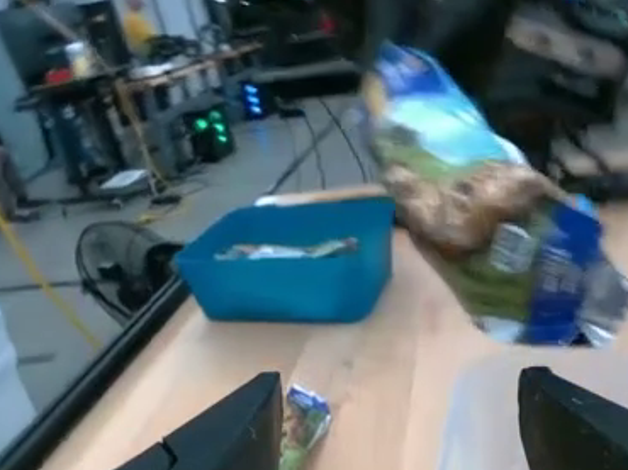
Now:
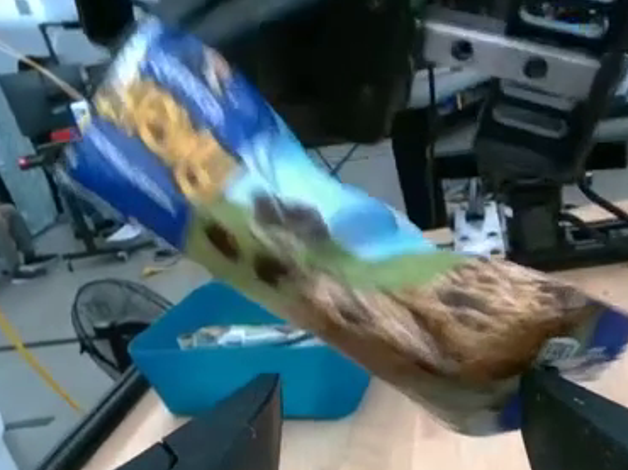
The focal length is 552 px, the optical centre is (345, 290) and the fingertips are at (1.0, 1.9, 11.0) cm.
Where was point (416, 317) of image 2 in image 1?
[440, 195]
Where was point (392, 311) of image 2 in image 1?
[427, 191]
